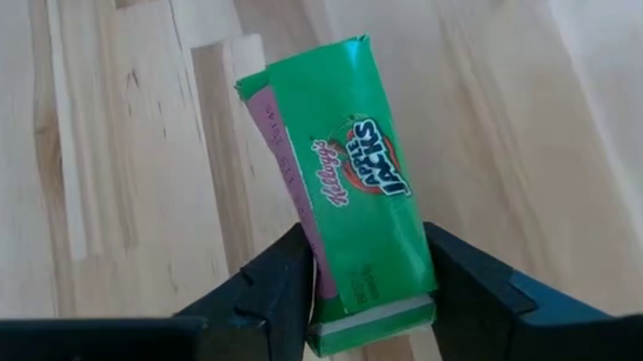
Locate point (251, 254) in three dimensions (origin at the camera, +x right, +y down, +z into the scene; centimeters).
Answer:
(-3.9, 4.1, 21.6)

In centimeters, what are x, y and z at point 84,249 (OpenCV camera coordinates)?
(-13.6, 4.0, 22.3)

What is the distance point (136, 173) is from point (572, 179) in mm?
251

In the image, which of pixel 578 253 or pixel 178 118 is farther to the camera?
pixel 178 118

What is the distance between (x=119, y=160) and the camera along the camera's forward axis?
231mm

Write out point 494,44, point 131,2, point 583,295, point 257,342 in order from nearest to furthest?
point 257,342, point 583,295, point 494,44, point 131,2

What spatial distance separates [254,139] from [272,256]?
15.2cm

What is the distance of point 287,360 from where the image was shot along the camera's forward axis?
0.249ft

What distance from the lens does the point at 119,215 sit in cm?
22.5

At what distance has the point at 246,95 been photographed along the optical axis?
101mm

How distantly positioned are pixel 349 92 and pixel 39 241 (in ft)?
0.737

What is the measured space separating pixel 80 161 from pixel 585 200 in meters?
0.293

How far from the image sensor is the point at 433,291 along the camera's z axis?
86mm

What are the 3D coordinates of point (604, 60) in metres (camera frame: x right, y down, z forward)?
(0.168, -0.071, 0.218)

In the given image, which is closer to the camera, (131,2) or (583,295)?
(583,295)

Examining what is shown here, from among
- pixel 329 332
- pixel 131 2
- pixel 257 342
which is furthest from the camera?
pixel 131 2

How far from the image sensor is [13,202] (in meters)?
0.231

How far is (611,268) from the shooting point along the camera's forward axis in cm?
19.9

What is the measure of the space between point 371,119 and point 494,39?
0.179 meters

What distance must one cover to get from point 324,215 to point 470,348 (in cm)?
3.9

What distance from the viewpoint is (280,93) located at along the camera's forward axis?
93 millimetres

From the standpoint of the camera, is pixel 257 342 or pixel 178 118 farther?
pixel 178 118

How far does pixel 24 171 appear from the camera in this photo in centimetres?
23.4
